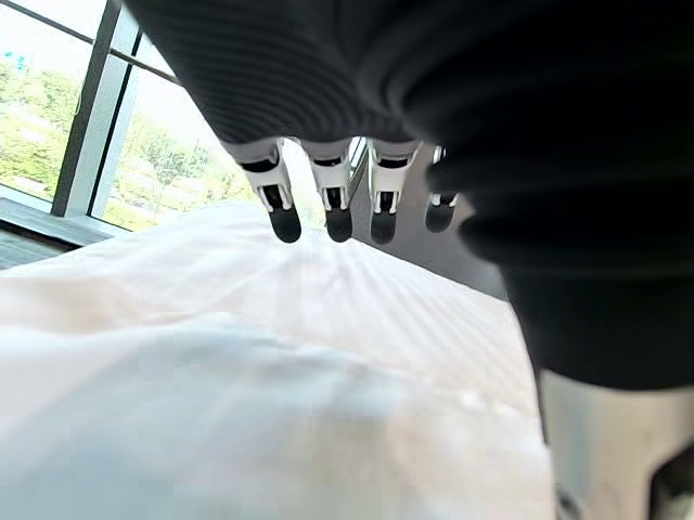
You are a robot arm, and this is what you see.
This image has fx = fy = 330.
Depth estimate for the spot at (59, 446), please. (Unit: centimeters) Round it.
about 14 cm
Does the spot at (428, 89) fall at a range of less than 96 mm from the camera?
yes
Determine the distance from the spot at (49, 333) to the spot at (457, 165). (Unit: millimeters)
about 246 mm
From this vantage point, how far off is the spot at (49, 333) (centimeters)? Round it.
about 19 cm
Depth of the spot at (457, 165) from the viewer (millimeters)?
about 62 mm
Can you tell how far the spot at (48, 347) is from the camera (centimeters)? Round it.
about 18 cm
